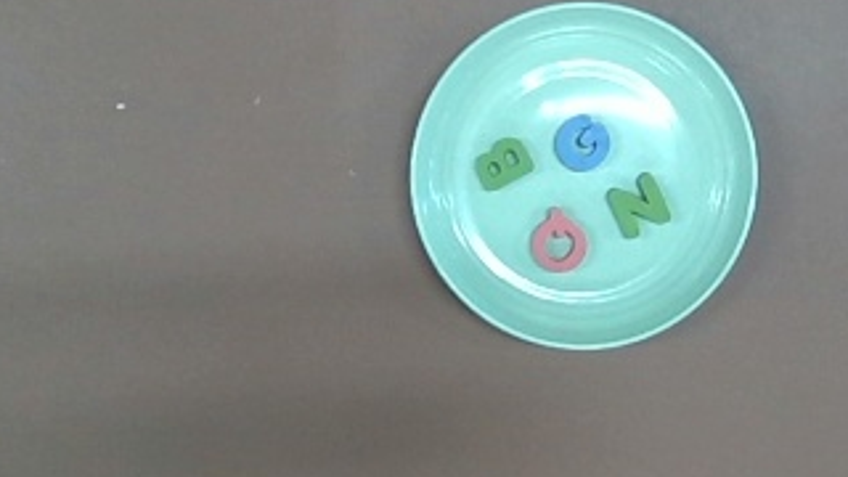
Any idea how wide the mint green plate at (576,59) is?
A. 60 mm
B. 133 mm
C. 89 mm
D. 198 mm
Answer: D
